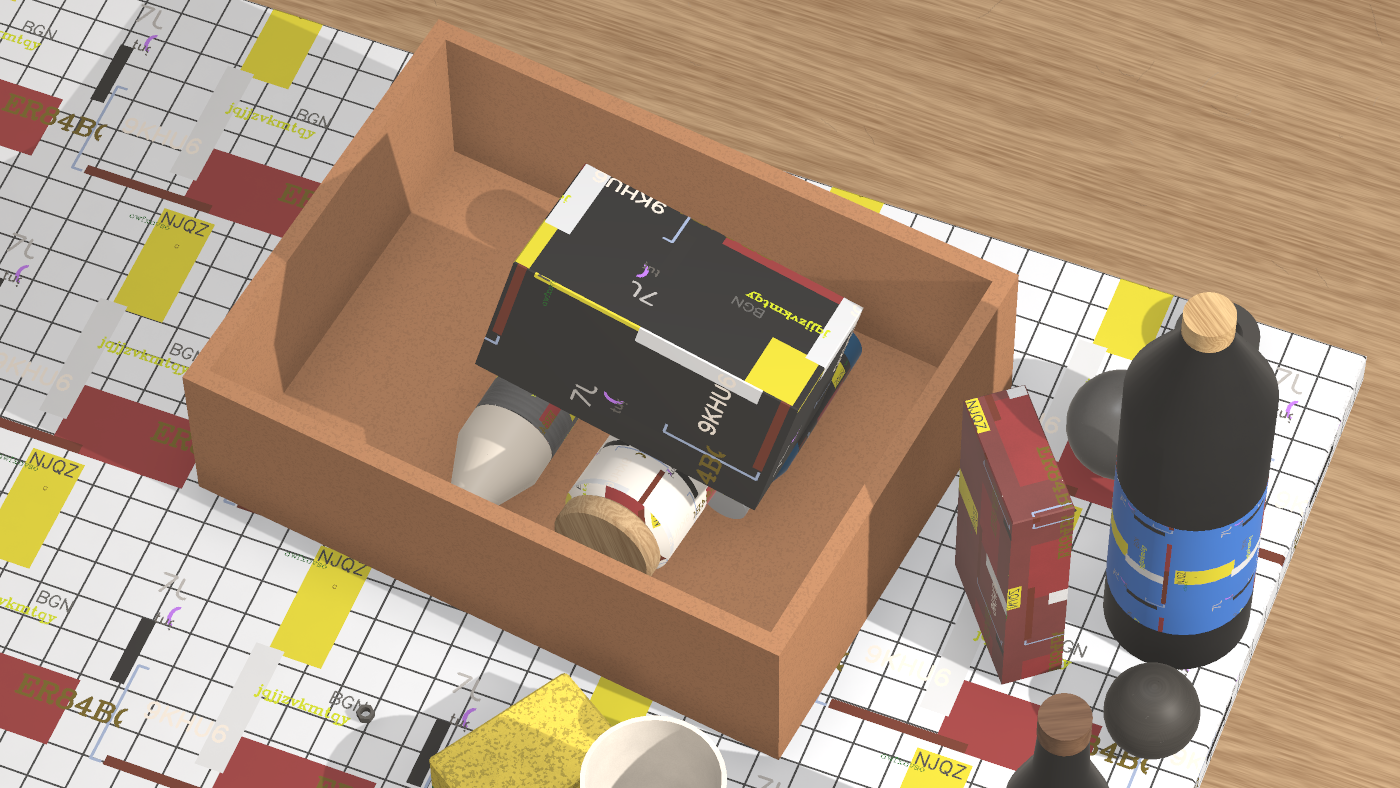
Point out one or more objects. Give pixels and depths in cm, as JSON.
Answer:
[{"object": "box", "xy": [668, 335], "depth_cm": 332.5}, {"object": "ball", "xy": [1152, 710], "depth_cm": 335.9}]

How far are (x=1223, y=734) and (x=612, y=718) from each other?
1.045 m

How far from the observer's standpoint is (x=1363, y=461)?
449.6 cm

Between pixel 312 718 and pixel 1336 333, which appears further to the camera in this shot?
pixel 1336 333

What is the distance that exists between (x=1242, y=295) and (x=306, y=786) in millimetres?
1392

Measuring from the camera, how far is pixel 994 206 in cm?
463.2

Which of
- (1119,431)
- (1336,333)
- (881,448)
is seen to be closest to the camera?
(1119,431)

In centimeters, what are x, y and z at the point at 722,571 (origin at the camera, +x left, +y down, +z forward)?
(-1.4, 10.6, 347.2)

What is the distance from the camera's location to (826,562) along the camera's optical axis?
3.338m

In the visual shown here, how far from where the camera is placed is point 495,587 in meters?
3.417

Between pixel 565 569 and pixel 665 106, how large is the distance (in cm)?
137.7

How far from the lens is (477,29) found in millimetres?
4734

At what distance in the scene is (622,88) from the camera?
4700mm

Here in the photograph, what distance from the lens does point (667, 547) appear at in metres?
3.395

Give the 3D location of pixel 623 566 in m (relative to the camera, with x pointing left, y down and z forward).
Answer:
(0.044, 0.099, 3.338)

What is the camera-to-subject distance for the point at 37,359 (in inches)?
140.34

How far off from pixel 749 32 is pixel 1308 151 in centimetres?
46.6

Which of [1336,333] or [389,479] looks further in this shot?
[1336,333]
